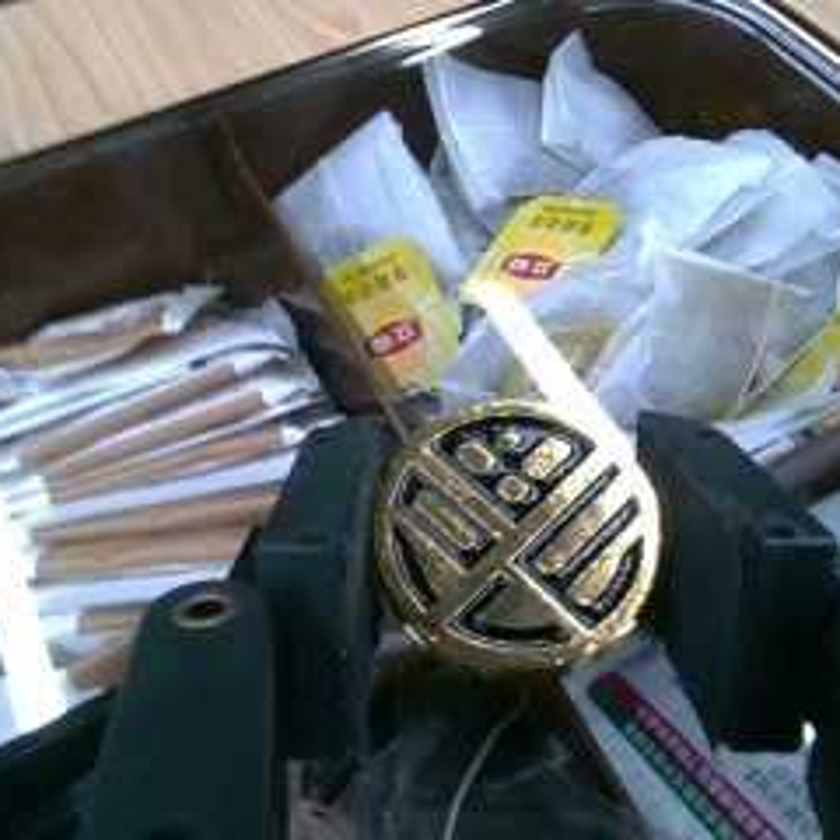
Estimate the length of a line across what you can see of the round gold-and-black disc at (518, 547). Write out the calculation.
Physical size ≈ 3.1 cm
Endpoints: (518, 404), (518, 670)
Size in the image = 670 − 404 = 266 px
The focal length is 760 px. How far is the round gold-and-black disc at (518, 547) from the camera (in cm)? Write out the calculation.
Distance = focal length × physical size / size in the image = 760 × 3.1 / 266 = 8.9 cm
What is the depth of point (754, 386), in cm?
15.1
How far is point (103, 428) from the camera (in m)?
0.146
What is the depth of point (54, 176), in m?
0.157
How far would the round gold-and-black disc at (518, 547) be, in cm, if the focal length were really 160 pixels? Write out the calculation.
Distance = focal length × physical size / size in the image = 160 × 3.1 / 266 = 1.9 cm
